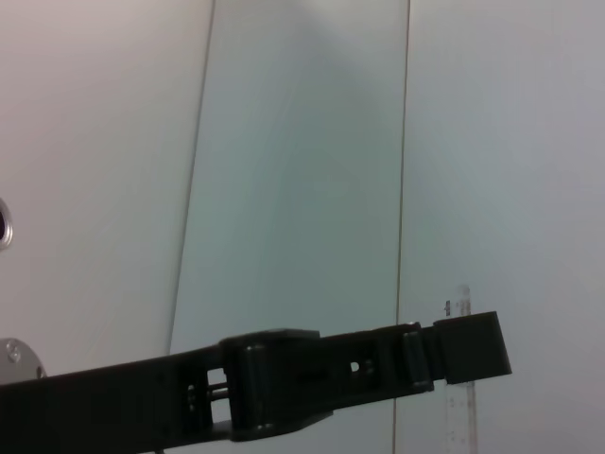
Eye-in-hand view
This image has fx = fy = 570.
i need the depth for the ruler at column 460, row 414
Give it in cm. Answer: Roughly 49 centimetres.
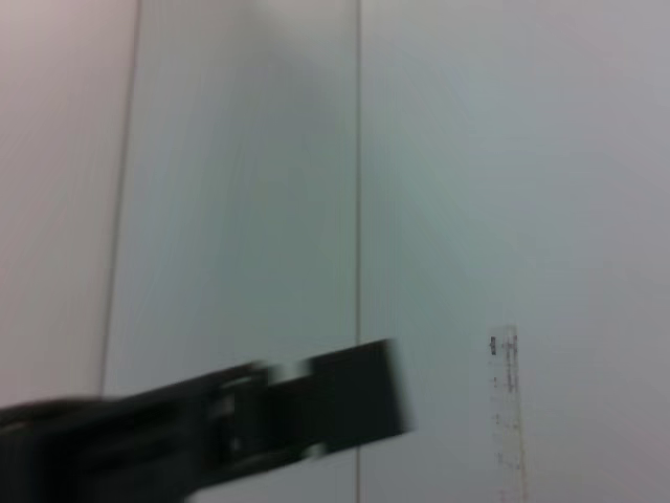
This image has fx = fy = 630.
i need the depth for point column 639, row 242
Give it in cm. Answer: Roughly 42 centimetres.
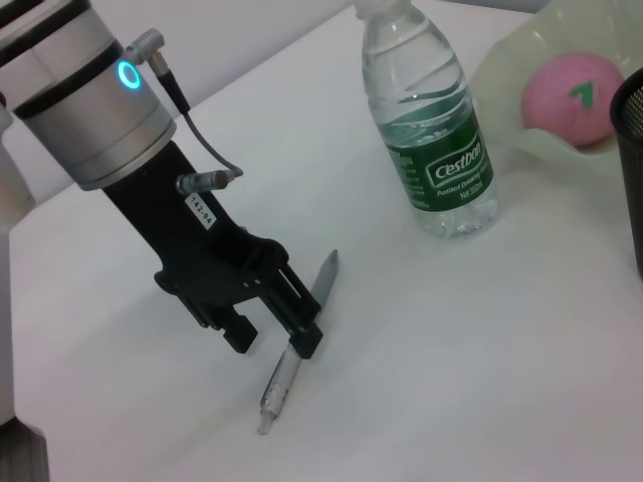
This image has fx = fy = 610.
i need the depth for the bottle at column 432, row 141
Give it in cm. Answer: Roughly 36 centimetres.
